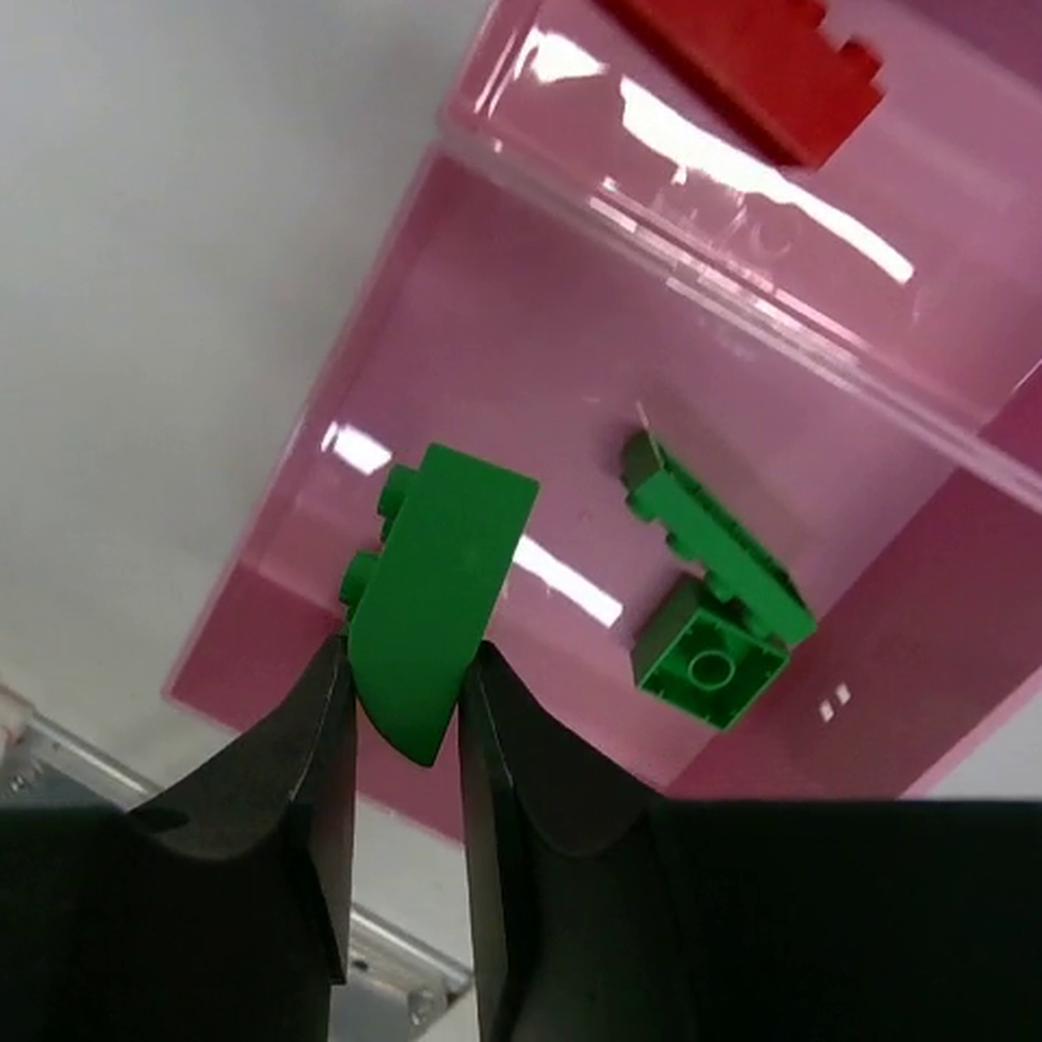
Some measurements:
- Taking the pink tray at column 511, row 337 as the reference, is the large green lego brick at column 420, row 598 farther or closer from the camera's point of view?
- Closer.
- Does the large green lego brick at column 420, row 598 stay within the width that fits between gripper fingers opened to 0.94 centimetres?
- No.
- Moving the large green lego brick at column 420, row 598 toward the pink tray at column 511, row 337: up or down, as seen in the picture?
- Up.
